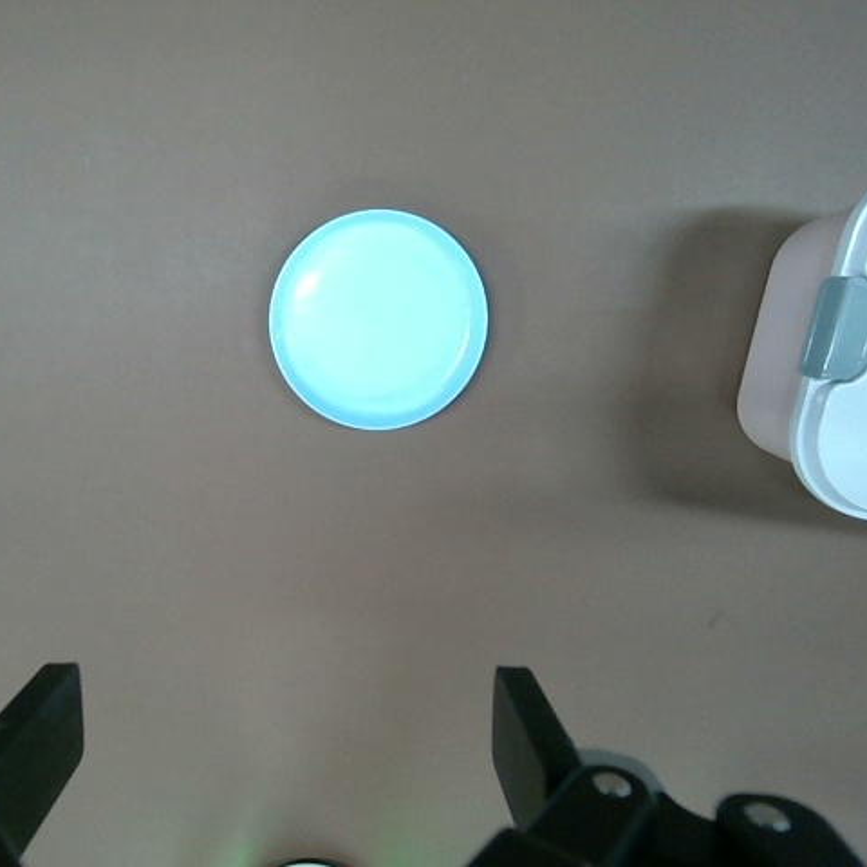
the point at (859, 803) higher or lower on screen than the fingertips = lower
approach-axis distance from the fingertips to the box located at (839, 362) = 29 centimeters
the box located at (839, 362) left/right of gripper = right
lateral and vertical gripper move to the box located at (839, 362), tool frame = right 33 centimeters, up 9 centimeters
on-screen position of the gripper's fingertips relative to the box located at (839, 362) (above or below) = below
